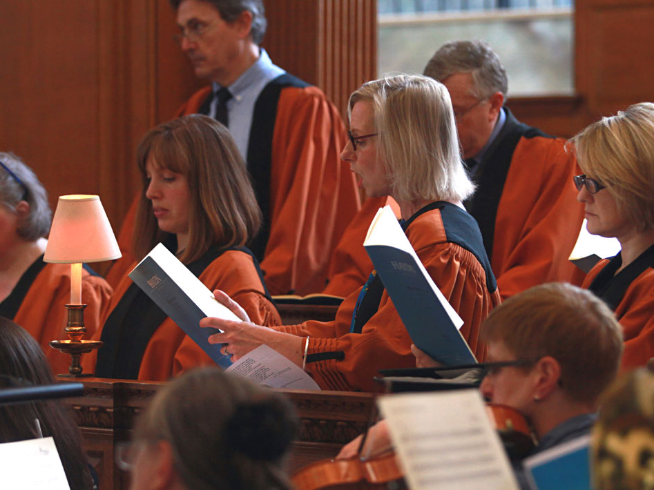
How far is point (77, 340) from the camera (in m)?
6.39
